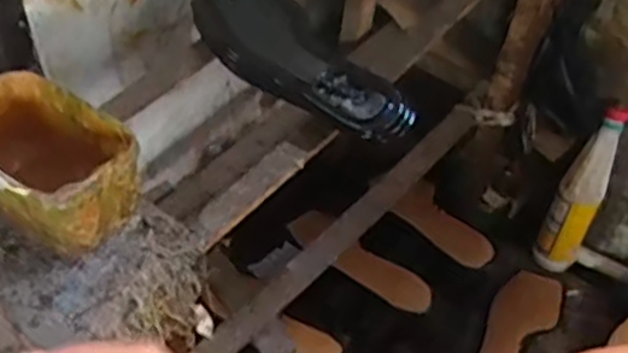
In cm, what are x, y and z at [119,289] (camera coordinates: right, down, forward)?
(-13.6, 7.9, 52.1)

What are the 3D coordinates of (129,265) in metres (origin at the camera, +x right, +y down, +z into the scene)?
(-0.131, 0.064, 0.531)

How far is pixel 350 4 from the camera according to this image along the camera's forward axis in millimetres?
1056

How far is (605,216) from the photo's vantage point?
3.665ft

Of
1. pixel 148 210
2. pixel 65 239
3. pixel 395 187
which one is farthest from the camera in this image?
pixel 395 187

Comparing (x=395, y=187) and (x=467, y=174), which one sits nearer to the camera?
(x=395, y=187)

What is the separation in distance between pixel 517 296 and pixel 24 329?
0.721m

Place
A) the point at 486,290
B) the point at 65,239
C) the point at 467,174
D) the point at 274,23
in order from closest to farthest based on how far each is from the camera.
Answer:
the point at 65,239 < the point at 274,23 < the point at 486,290 < the point at 467,174

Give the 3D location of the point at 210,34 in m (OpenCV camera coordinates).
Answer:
(-0.102, -0.140, 0.730)

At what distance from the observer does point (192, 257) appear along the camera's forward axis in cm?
57.6

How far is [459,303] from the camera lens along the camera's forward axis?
100.1 centimetres

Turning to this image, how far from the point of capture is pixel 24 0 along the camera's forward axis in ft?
2.222

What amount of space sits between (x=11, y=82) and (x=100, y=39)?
0.215 metres

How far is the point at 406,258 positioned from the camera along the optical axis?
1004 mm

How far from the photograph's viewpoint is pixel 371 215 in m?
0.859

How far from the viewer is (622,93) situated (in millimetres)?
983

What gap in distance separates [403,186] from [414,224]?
12.6 cm

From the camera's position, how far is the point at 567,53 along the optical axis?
93.1 cm

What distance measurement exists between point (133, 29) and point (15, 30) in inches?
6.24

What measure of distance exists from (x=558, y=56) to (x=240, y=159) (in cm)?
41.1

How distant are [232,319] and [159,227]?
22.9 cm

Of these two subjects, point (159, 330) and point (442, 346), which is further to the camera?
point (442, 346)

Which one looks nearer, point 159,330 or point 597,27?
point 159,330
